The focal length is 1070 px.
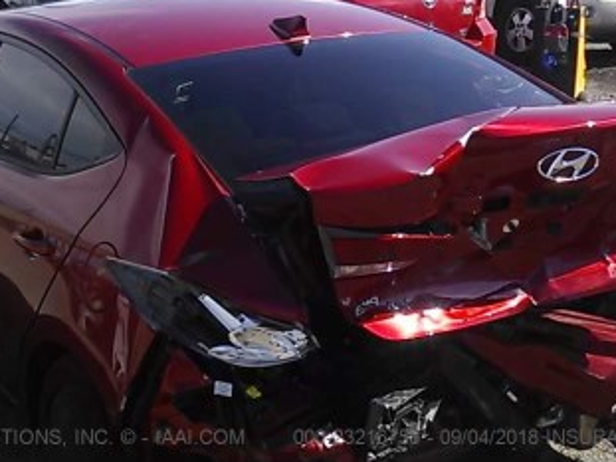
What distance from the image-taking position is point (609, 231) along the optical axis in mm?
3145

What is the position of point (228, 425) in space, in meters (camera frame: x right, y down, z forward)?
(-0.20, 0.50, 2.79)

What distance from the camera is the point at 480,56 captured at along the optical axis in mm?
4308

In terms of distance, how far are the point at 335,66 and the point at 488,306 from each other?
4.23 ft

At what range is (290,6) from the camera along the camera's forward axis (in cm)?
427

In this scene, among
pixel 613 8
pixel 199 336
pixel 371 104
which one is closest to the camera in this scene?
pixel 199 336

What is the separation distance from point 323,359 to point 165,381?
1.38ft

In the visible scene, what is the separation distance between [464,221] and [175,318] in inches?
31.9

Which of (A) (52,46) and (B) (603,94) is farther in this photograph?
(B) (603,94)

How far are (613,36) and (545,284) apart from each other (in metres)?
10.7

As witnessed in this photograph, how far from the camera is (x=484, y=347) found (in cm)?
289

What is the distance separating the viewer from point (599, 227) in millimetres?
3124

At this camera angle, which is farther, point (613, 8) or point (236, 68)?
point (613, 8)

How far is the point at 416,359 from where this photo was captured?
9.42 feet

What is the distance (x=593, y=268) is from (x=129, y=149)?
4.56 ft

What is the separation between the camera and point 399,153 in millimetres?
2874

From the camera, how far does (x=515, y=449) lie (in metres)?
3.26

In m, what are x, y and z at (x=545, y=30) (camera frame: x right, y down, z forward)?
(2.13, -1.79, 9.65)

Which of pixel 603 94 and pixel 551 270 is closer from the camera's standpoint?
pixel 551 270

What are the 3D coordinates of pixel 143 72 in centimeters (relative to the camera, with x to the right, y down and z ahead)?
(-54, -52, 351)

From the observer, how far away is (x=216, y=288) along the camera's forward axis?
2818 mm

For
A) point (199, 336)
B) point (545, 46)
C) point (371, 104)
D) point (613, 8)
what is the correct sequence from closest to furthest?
1. point (199, 336)
2. point (371, 104)
3. point (545, 46)
4. point (613, 8)

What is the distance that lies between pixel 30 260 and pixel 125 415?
751 mm
